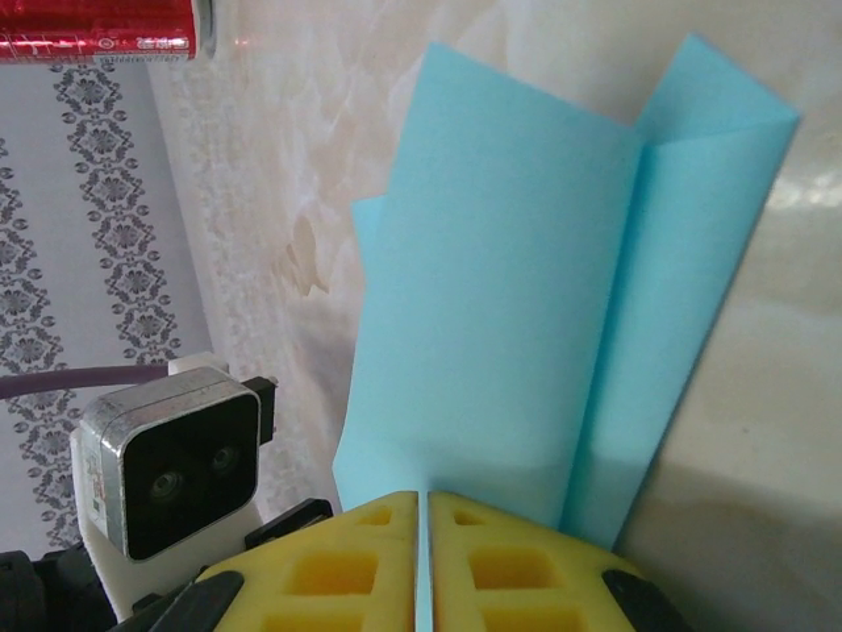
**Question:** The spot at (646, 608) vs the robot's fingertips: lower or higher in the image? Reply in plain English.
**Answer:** The spot at (646, 608) is lower in the image.

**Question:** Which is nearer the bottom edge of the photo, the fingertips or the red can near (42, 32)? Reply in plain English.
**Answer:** The fingertips are nearer the bottom of the photo than the red can near (42, 32).

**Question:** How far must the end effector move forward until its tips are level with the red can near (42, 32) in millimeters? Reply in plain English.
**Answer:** 159 millimeters more.

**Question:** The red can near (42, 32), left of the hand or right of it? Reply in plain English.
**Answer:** Left!

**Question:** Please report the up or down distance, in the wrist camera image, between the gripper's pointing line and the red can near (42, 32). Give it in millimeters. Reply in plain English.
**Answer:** About 87 millimeters up.

